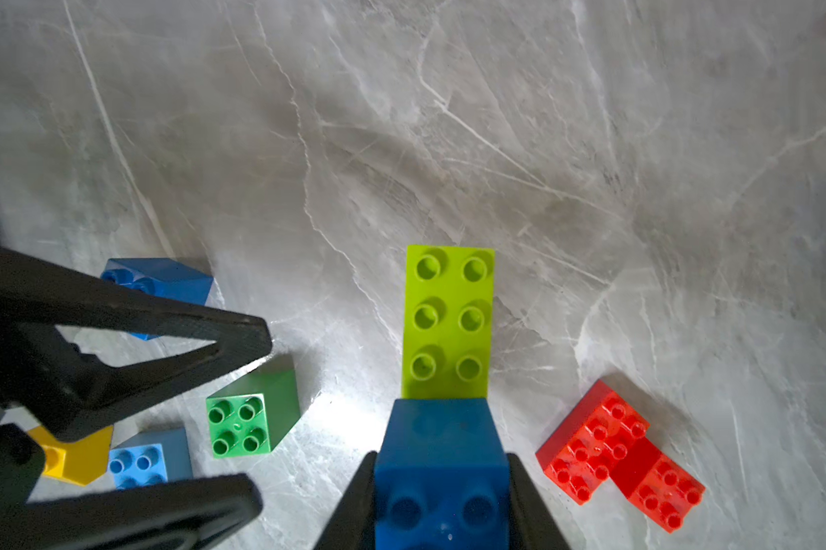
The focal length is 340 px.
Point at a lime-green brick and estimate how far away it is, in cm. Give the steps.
Location: (450, 319)
Opposite edges: (404, 321), (491, 325)
Size in pixels = √((491 − 404)² + (325 − 321)²) = 87 px
True size ≈ 3.1 cm
Distance from the camera = focal length × true size / size in pixels = 340 × 3.1 / 87 = 12.1 cm
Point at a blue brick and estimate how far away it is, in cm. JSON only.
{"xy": [439, 428], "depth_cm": 9.7}
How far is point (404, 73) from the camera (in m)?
0.21
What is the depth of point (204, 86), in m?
0.21
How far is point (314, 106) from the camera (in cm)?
20.8
